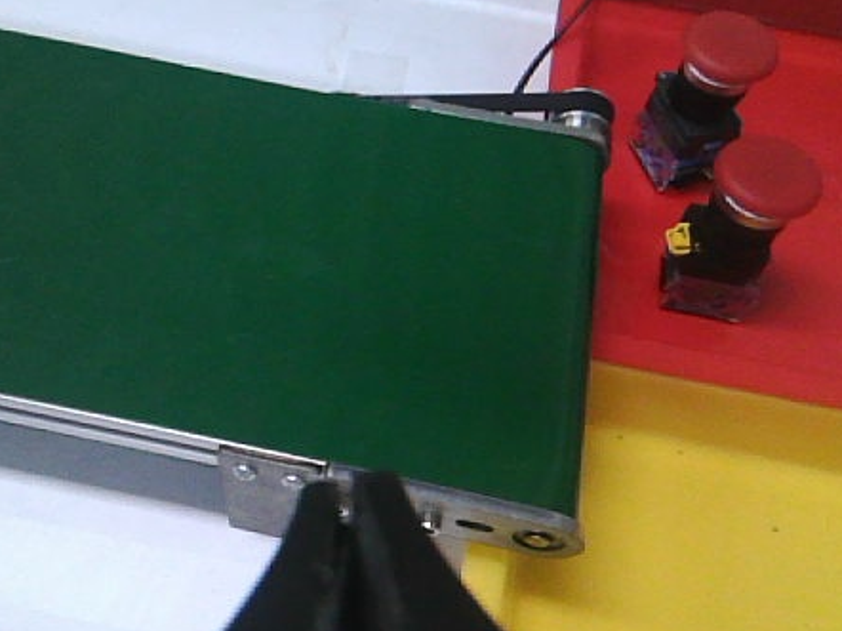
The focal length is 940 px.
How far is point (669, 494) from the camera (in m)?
0.36
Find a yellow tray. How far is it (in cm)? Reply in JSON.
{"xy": [753, 618], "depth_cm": 33.3}
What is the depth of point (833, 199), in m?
0.44
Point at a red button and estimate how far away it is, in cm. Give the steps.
Location: (726, 46)
Endpoints: (684, 48), (776, 48)
Apparent span = 776 - 684 = 92 px
Physical span ≈ 3.6 cm
Distance from the camera = focal length · physical span / apparent span = 940 · 3.6 / 92 = 36.8 cm
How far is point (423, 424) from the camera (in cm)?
29.4
